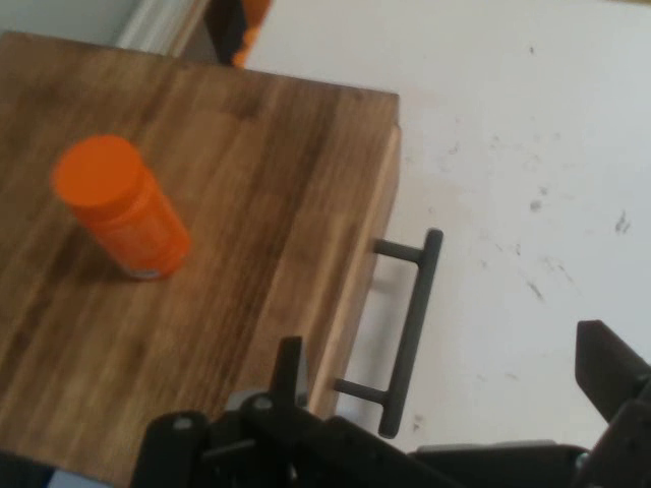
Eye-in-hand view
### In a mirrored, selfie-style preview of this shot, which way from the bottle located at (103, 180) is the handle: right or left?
left

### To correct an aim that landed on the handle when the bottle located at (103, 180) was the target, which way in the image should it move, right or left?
left

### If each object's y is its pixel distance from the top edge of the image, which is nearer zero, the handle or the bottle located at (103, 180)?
the bottle

